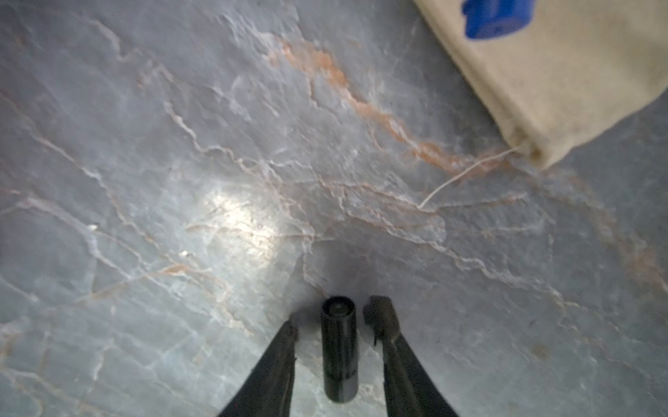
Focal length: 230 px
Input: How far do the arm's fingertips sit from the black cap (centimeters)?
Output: 1.0 cm
